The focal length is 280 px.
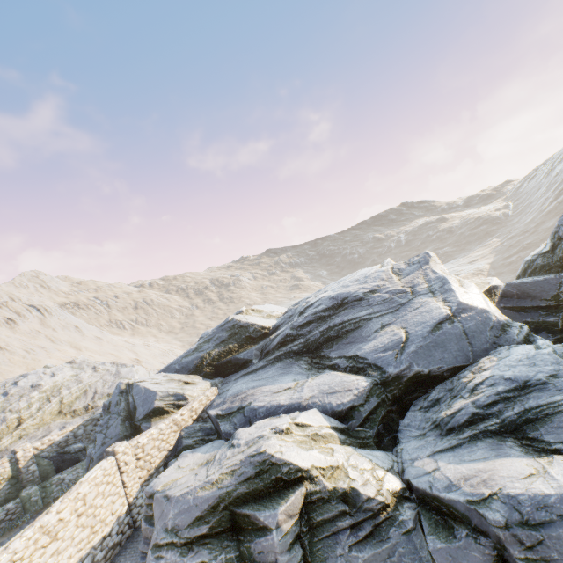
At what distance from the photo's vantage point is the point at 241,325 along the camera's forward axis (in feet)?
71.1

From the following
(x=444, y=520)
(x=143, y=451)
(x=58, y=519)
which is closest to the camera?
(x=444, y=520)

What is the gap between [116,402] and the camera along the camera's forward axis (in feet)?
54.5

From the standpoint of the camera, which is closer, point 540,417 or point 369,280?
point 540,417

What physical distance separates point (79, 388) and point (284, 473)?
2415cm

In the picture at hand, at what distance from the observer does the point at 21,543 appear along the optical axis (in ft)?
25.5

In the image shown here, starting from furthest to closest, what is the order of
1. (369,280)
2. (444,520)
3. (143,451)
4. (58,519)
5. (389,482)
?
1. (369,280)
2. (143,451)
3. (58,519)
4. (389,482)
5. (444,520)

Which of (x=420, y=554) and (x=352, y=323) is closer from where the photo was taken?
(x=420, y=554)

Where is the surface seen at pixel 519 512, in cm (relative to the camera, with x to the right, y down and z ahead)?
(474, 460, 561)

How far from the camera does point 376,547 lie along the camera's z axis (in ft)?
22.7

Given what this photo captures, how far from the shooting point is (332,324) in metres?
15.8

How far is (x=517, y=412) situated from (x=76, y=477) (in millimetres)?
21868

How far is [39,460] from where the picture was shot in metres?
16.0

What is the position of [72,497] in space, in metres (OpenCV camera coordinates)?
(-6.96, 7.20, 9.38)

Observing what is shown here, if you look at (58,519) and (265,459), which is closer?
(265,459)

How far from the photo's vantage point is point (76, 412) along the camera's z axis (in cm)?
2178

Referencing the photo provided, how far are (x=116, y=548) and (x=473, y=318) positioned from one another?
52.7 ft

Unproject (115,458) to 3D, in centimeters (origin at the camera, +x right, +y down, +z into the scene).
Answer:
(-665, 710, 1128)

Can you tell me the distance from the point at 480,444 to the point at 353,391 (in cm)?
387

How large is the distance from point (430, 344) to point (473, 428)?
11.1ft

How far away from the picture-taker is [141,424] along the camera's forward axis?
47.7 ft

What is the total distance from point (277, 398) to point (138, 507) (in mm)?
7071

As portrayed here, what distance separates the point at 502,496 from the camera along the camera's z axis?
19.6ft
